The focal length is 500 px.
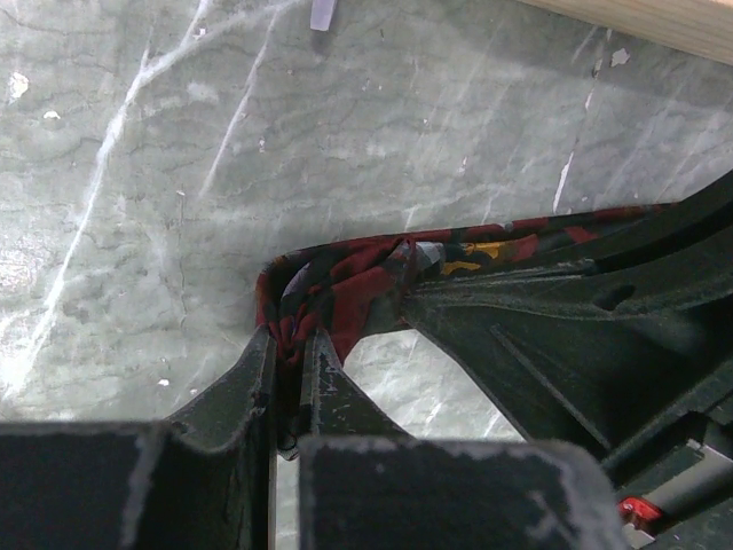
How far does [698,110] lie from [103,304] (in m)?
0.250

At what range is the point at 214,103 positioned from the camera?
0.144 metres

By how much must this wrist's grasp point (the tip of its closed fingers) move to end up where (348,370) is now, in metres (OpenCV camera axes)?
(0.013, 0.020, 0.051)

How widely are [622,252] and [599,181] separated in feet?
0.309

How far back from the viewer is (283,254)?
0.558ft

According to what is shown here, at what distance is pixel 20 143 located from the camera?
0.127 m

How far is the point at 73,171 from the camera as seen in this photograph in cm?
13.4

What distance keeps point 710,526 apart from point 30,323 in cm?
18.9

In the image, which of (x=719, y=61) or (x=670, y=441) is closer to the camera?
(x=670, y=441)

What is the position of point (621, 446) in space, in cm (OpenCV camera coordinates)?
(6.5, 4.4, 13.2)

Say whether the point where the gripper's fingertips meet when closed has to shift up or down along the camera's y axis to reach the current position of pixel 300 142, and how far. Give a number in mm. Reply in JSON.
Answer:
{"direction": "up", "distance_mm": 61}

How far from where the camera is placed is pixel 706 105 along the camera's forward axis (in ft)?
0.739

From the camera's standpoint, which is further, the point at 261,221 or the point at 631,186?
the point at 631,186

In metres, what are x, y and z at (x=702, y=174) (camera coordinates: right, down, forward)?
(0.153, -0.046, 0.240)

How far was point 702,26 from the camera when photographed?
0.557 feet

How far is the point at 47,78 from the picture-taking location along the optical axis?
0.408 ft

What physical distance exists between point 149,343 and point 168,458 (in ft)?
0.461

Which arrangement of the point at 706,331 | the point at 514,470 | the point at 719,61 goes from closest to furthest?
the point at 514,470 < the point at 706,331 < the point at 719,61

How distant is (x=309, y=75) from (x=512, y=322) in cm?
9.8

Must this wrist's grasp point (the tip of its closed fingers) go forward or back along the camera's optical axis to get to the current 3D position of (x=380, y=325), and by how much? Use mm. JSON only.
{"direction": "forward", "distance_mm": 27}

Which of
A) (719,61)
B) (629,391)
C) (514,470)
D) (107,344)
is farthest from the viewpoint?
(719,61)

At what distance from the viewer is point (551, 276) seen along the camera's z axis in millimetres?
143

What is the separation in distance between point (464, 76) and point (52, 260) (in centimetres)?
14.7

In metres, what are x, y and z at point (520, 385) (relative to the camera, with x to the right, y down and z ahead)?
(0.048, 0.035, 0.161)

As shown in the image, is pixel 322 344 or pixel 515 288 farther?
pixel 515 288

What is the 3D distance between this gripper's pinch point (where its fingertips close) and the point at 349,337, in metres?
0.020

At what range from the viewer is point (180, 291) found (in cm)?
16.0
